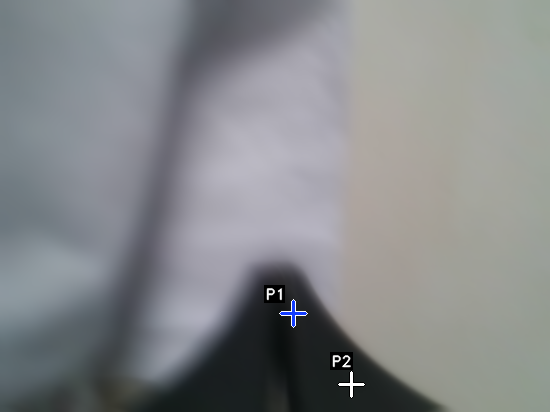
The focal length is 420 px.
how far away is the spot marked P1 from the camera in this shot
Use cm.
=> approximately 9.0 centimetres
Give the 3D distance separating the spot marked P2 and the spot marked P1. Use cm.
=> approximately 2.6 centimetres
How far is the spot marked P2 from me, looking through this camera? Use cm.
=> approximately 6.5 centimetres
